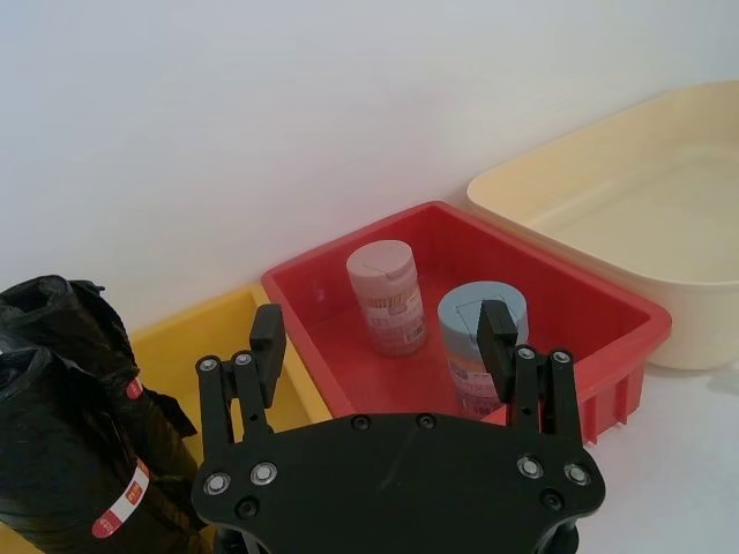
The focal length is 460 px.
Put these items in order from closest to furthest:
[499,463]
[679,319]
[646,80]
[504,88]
[499,463] → [679,319] → [504,88] → [646,80]

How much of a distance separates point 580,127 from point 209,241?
42.1cm

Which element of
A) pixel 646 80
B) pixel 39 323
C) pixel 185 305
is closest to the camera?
pixel 39 323

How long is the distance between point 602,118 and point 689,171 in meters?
0.13

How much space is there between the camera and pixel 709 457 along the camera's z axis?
25.6cm

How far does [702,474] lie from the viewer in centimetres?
25.0

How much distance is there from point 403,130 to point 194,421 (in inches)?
11.94

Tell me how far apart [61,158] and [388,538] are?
0.32 meters

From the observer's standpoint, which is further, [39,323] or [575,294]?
[575,294]

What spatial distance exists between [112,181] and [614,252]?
0.44 metres

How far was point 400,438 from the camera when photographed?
11.2 cm

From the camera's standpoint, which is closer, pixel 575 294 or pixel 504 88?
pixel 575 294

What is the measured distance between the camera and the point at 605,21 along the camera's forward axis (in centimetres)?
47.6

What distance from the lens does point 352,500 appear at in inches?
3.87

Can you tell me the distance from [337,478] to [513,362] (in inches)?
2.88

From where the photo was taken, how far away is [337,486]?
0.10 m

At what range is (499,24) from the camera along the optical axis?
424mm

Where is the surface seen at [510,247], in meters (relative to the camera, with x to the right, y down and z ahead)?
(0.109, -0.024, 0.347)

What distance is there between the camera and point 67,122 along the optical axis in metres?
0.29

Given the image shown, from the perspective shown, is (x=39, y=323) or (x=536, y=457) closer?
(x=536, y=457)

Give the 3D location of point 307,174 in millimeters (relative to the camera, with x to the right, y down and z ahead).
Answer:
(-52, -88, 385)

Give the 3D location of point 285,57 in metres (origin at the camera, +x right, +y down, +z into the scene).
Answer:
(-0.063, -0.170, 0.347)

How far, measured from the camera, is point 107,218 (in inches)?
12.71
